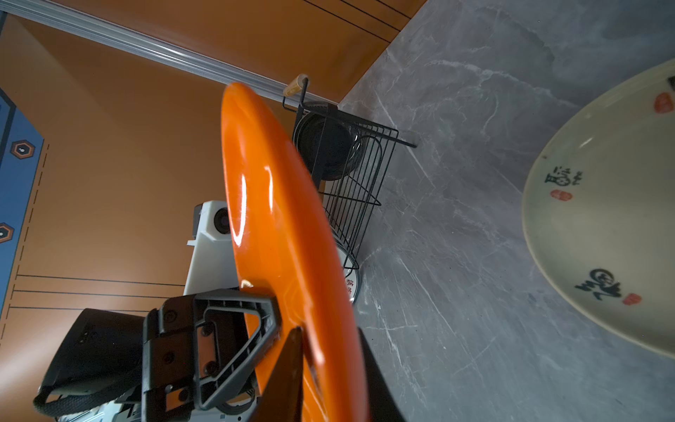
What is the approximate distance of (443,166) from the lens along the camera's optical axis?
1.032 ft

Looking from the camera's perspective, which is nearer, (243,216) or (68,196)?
(243,216)

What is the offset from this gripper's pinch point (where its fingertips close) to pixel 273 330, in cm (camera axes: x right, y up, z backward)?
(-2.8, -1.1, -2.9)

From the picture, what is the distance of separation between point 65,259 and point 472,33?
38.53 inches

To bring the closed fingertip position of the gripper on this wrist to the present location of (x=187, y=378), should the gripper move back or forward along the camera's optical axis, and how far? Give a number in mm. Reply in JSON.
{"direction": "forward", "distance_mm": 64}

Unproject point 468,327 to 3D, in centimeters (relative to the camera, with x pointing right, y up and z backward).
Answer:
(14.5, -12.1, -24.7)

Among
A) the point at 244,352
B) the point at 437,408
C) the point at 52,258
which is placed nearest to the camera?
the point at 244,352

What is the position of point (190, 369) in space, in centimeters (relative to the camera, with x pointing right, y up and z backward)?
(-9.4, -10.4, -15.9)

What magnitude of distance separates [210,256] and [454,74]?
1.200 feet

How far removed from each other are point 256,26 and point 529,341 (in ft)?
2.377

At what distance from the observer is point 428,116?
360 mm

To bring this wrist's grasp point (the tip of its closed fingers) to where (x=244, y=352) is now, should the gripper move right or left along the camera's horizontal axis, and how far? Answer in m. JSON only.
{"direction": "left", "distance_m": 0.048}

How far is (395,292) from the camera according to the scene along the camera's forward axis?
365mm

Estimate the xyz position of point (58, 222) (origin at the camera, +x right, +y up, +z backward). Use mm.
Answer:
(-696, -44, -605)

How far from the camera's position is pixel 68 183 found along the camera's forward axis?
616 millimetres

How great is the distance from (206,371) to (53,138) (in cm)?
82.3

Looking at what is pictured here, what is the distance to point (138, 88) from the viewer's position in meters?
0.680

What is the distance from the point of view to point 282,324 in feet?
0.404

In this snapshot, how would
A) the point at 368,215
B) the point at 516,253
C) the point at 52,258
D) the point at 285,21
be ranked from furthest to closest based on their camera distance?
the point at 52,258 → the point at 285,21 → the point at 368,215 → the point at 516,253

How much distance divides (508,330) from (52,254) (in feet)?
3.107

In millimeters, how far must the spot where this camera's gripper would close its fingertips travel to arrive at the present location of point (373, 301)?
349

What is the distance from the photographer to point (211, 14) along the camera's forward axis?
564 mm

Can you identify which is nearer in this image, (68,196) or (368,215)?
(368,215)

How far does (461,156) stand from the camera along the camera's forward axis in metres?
0.292

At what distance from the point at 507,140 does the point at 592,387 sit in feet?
0.638

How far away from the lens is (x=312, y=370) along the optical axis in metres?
0.068

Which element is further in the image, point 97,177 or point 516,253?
point 97,177
